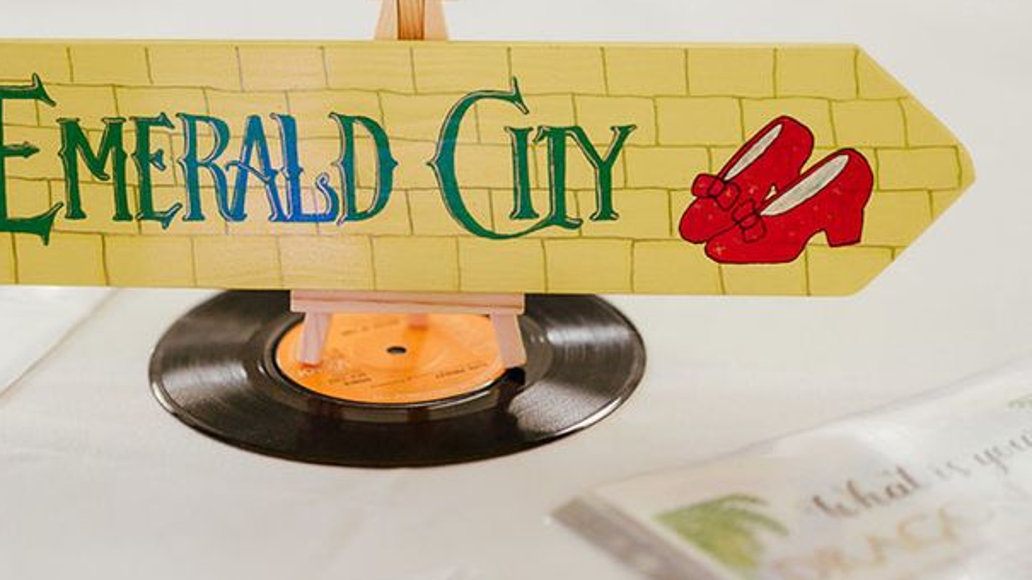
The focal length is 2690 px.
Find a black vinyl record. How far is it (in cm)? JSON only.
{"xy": [372, 434], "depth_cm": 94.7}
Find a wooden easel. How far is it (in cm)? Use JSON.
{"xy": [318, 306], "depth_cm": 96.2}
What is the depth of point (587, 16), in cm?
138.0
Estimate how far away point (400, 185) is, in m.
0.94
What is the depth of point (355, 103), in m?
0.93
